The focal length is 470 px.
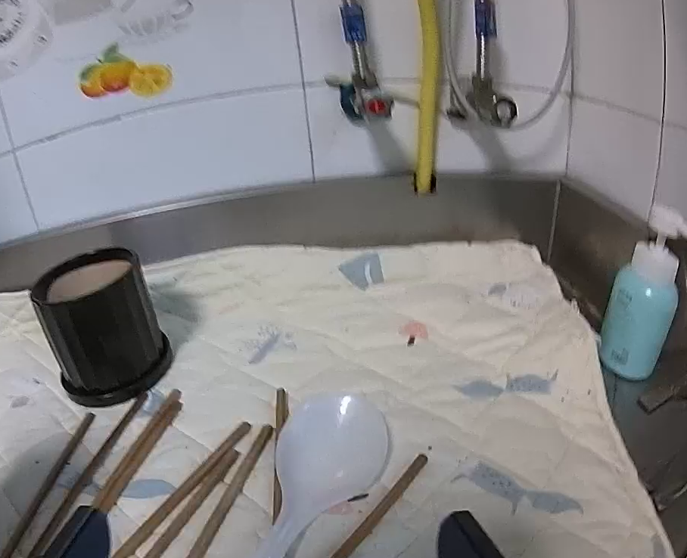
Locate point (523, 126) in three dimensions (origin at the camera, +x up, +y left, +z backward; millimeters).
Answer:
(193, -221, -517)

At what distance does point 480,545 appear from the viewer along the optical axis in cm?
8.4

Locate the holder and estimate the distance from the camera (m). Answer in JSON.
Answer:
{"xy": [107, 336], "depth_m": 0.338}

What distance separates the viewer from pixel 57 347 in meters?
0.335

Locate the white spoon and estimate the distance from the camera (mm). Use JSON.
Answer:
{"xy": [330, 450], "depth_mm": 309}

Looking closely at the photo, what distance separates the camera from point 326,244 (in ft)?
1.715

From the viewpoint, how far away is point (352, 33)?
1.351ft

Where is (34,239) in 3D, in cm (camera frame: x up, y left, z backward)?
(6.3, 34.9, -45.0)

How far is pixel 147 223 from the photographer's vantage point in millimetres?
470

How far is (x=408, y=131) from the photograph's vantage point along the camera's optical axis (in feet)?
1.653

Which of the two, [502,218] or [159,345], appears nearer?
[159,345]

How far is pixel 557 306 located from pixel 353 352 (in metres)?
0.214

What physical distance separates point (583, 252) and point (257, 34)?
0.428 metres

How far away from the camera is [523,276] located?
0.492 meters

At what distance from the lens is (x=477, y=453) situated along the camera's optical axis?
0.995ft

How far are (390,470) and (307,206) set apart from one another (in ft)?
0.985

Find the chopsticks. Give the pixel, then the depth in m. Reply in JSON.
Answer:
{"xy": [183, 517], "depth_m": 0.256}

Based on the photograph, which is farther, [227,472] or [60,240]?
[60,240]

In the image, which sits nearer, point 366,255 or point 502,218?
point 366,255

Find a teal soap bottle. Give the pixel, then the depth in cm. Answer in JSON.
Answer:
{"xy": [636, 321], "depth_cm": 36.1}

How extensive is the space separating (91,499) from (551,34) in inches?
25.80
